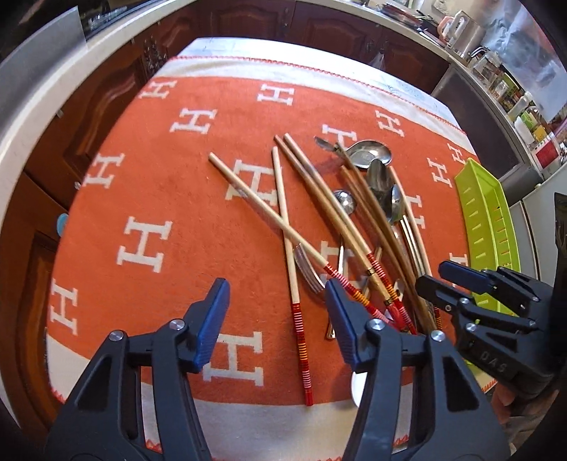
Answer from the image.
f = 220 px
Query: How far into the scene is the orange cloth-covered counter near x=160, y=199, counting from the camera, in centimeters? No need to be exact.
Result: 18 centimeters
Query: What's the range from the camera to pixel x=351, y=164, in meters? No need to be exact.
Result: 0.20 meters
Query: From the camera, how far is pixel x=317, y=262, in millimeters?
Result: 166 millimeters
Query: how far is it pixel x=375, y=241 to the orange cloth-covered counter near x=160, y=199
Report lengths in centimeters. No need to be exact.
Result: 20 centimeters
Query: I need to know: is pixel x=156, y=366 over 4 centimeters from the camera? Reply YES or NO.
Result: YES
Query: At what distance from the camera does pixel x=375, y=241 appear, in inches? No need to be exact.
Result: 8 inches
